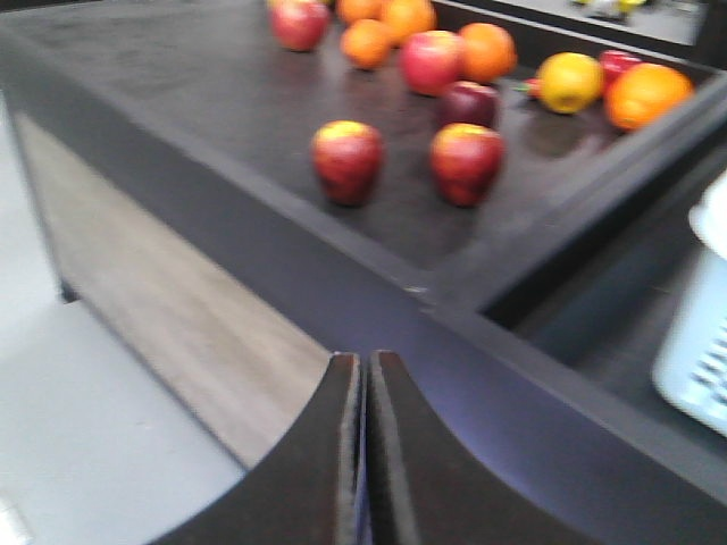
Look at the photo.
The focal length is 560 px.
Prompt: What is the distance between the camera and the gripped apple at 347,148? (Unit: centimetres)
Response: About 55.8 centimetres.

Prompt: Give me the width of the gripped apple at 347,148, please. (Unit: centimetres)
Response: Best guess: 7.0 centimetres.

